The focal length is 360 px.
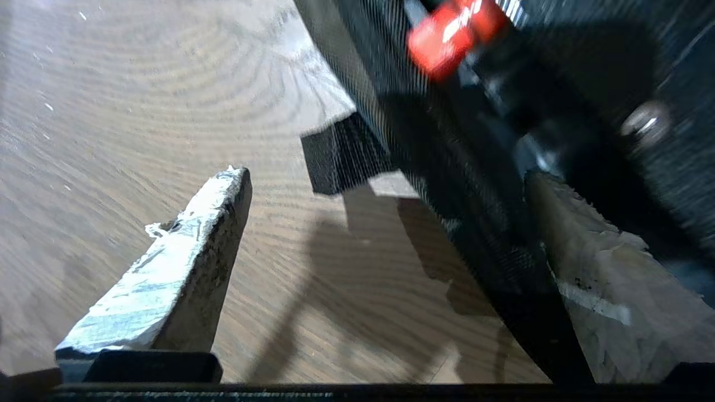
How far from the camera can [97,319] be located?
68 millimetres

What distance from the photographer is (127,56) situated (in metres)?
0.286

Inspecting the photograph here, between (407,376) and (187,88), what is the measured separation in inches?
11.09

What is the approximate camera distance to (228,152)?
0.921ft

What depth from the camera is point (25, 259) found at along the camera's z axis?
1.211 ft

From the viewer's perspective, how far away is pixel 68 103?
31.1cm

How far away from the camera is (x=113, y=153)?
311 millimetres

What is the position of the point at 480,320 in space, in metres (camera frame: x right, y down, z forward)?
(0.087, 0.084, 0.257)

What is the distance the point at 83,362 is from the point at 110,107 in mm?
309

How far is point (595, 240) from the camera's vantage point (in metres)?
0.088

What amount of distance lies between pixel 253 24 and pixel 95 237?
0.821ft

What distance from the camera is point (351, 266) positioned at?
0.902 ft

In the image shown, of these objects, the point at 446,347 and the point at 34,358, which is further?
the point at 34,358

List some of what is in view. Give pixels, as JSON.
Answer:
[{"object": "small red latch", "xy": [453, 34]}]

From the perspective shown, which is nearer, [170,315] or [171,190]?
[170,315]

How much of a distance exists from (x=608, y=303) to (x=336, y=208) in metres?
0.201

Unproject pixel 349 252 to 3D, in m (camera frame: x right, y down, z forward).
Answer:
(-0.007, 0.037, 0.273)
